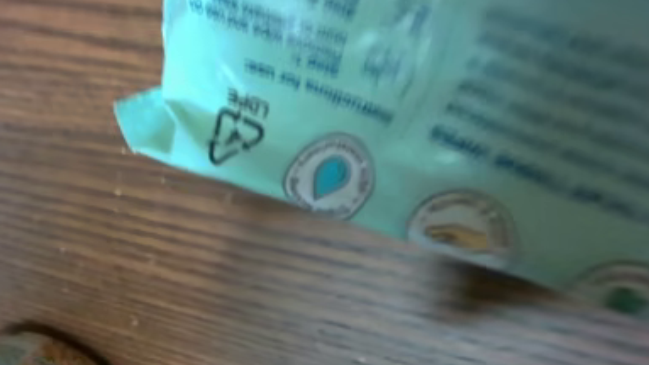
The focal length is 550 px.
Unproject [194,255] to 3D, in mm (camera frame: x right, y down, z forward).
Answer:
(-30, 17, 122)

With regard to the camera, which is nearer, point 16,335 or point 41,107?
point 41,107

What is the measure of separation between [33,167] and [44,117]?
1.5cm

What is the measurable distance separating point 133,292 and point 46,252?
27mm

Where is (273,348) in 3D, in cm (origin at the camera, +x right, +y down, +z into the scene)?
(-1.2, 3.9, 12.6)

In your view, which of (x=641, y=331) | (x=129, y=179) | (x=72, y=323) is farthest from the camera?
(x=72, y=323)

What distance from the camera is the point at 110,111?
0.114 m

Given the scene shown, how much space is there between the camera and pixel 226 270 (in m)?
0.121

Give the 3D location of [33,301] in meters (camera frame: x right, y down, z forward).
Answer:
(-0.083, 0.034, 0.147)

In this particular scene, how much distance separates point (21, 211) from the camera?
134 mm

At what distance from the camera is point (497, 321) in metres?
0.106

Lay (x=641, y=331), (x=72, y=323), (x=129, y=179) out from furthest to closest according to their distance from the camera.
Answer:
1. (x=72, y=323)
2. (x=129, y=179)
3. (x=641, y=331)

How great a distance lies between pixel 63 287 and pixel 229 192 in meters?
0.063

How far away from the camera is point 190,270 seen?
0.124 meters

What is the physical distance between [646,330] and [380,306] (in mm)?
46

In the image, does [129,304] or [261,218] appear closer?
[261,218]

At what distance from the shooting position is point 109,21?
10.6cm

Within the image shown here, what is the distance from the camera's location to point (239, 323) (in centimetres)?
12.6

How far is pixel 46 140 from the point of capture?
0.400ft

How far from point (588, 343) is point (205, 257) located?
0.078 metres

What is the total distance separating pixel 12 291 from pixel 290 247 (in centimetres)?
9.1

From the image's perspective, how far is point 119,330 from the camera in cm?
14.0

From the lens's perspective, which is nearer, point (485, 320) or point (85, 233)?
point (485, 320)
